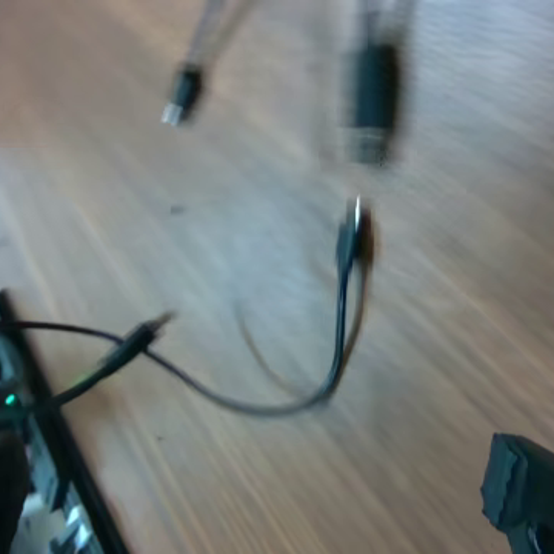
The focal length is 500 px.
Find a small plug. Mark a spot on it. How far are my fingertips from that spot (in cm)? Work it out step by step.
Where the fingertips would meet: at (263, 459), depth ≈ 9.5 cm
Small plug: at (185, 94), depth ≈ 25.8 cm
Ahead = object depth − fingertip depth = 25.8 − 9.5 = 16.3 cm
Right of the fingertips ≈ -4.1 cm
Down from the fingertips ≈ -12.9 cm
Straight-line distance = √(ahead² + right² + down²) = √(16.3² + (-4.1)² + (-12.9)²) = 21.2 cm
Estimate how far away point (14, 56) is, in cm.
43.8
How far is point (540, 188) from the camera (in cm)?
14.2
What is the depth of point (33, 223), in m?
0.463
